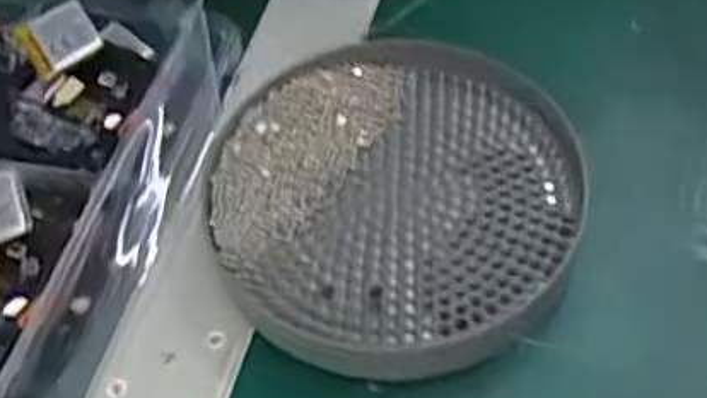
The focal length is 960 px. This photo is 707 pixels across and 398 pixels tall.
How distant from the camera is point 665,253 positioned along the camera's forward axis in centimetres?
28.2

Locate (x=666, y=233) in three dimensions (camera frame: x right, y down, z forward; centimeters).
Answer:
(9.5, 1.0, 28.5)

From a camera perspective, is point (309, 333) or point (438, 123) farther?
point (438, 123)

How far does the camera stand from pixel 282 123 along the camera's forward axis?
30.8cm

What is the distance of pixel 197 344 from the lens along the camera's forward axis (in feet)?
0.919

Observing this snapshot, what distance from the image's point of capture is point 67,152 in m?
0.302

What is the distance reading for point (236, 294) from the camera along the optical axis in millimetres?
281

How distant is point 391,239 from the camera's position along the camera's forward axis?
0.943 ft

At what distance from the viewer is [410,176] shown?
30.2cm

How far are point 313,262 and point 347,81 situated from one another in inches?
2.68

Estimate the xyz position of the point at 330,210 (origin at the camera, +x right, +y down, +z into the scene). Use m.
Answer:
(-0.007, 0.004, 0.295)

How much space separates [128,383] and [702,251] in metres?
0.173

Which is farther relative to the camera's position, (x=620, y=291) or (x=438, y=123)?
(x=438, y=123)

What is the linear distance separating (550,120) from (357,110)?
0.205ft

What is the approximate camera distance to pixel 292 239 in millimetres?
290

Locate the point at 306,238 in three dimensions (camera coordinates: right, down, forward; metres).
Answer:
(-0.014, 0.012, 0.290)

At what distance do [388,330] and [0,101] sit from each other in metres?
0.150

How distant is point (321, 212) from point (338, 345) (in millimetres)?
46

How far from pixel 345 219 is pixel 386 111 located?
0.043 m

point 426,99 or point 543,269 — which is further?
point 426,99

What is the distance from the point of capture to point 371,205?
0.295m
